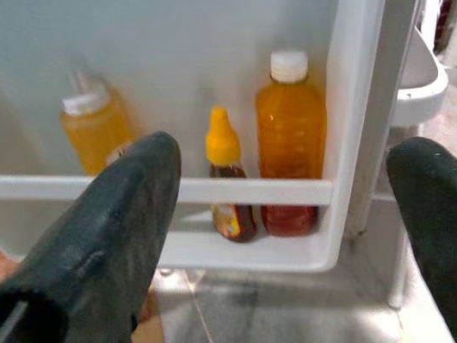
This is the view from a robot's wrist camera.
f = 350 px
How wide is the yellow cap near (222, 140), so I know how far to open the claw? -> 2.7 cm
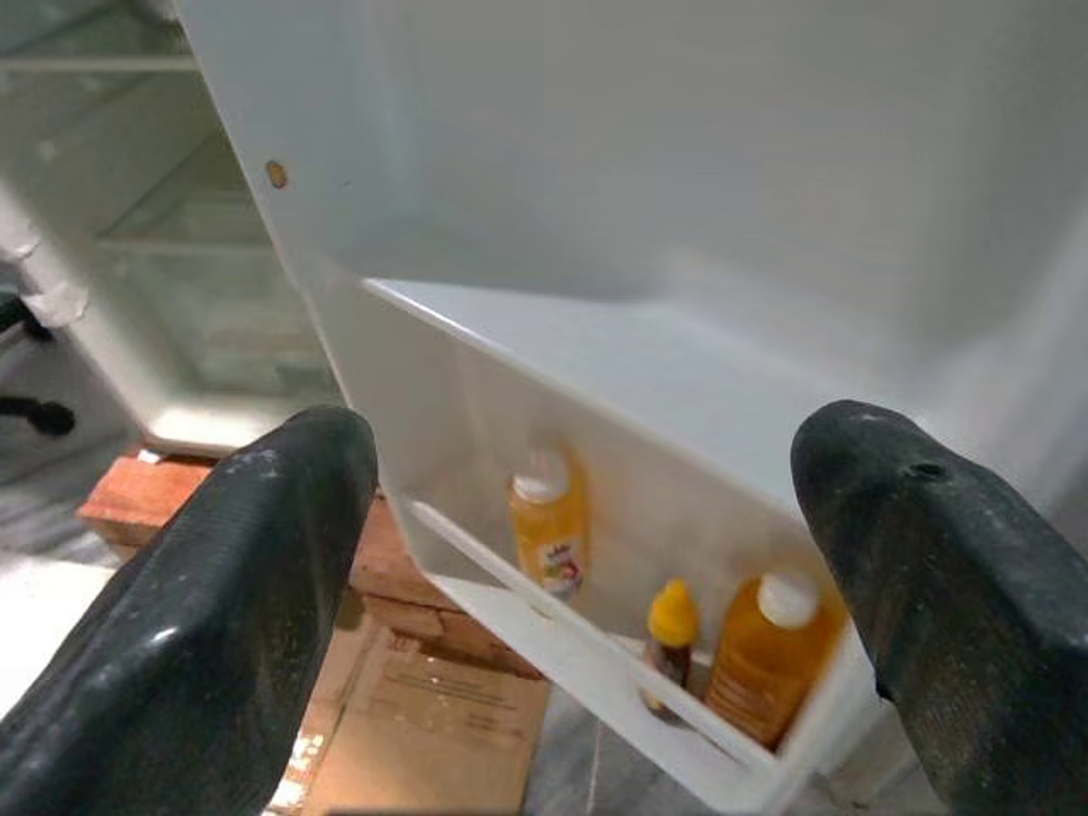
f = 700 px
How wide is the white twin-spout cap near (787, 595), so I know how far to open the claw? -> 3.2 cm
